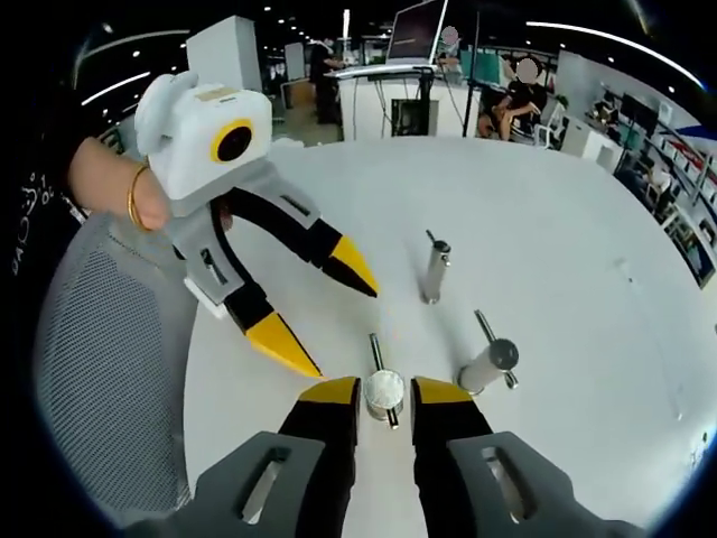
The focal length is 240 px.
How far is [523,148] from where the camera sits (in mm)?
483

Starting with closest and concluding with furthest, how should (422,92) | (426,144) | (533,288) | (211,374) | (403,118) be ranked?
(211,374) < (533,288) < (426,144) < (422,92) < (403,118)

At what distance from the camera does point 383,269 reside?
0.231m

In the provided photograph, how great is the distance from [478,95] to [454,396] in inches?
87.60

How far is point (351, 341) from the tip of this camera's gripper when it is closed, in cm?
6.4

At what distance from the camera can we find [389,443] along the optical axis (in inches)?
5.24

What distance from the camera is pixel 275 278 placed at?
22.9cm

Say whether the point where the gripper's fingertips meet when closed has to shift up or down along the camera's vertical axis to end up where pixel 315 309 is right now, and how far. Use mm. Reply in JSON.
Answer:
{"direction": "up", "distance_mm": 29}

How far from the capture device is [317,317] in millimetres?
200

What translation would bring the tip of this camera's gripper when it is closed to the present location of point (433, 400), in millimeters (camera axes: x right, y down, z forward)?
(20, -10, -42)

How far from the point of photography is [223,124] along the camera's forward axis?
0.258 feet

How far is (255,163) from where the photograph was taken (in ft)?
0.421

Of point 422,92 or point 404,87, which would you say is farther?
point 404,87

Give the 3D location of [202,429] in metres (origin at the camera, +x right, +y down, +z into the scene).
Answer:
(-0.144, 0.133, 0.128)

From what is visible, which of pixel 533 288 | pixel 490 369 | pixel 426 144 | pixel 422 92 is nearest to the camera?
pixel 490 369

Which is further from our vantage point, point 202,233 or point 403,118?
point 403,118

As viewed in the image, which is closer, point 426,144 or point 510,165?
point 510,165

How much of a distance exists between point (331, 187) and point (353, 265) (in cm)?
21.5

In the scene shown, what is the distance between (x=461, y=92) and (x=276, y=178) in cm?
201.0

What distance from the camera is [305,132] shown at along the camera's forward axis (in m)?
2.705

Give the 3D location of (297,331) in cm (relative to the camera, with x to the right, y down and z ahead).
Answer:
(-6.4, 4.9, 19.2)

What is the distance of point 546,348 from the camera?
16.6cm

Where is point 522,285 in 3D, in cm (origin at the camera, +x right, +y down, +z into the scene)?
(15.5, 1.2, 21.1)

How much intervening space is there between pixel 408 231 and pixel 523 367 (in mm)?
186

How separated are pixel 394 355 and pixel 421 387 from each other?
3.07 inches

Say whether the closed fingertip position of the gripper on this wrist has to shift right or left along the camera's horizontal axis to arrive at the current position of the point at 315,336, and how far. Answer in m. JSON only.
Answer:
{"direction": "left", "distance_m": 0.051}

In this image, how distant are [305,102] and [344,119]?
2706 mm
